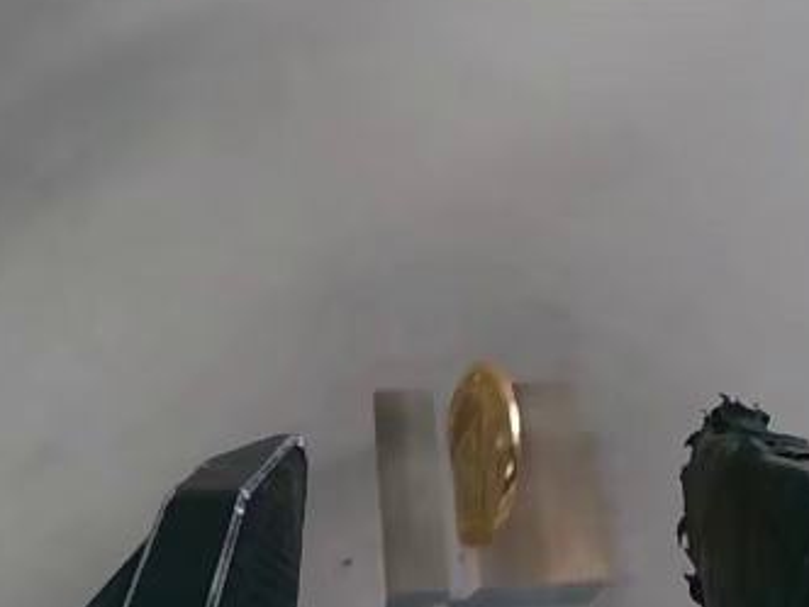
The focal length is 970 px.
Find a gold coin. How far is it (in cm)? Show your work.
Location: (481, 415)
Edge pixels: (483, 364), (483, 544)
Size in pixels = 544 - 364 = 180 px
True size ≈ 2.3 cm
Distance = focal length × true size / size in pixels = 970 × 2.3 / 180 = 12.4 cm
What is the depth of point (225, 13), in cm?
18.5
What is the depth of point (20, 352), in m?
0.146
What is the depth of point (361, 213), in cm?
16.4
